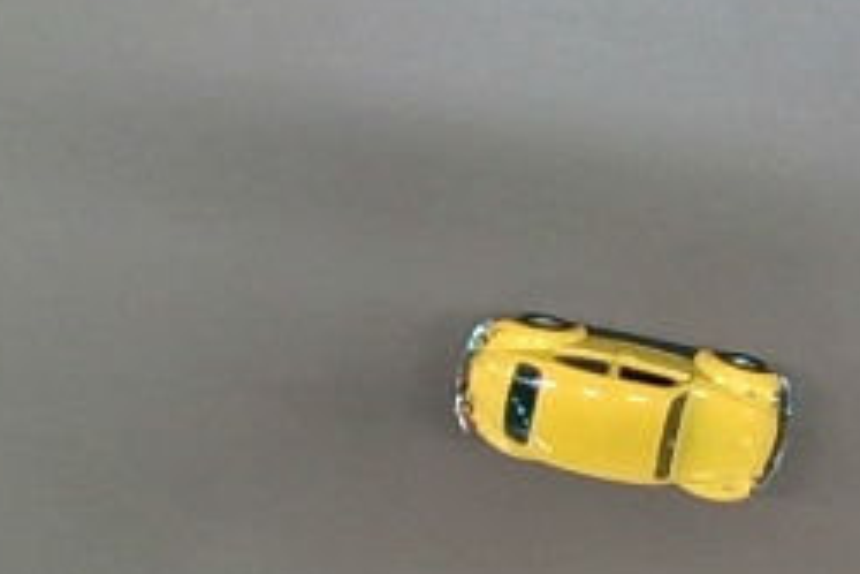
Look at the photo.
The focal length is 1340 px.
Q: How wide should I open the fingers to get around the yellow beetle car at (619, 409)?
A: My estimate is 4.5 cm.
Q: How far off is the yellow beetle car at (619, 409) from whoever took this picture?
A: Maybe 42.7 cm.
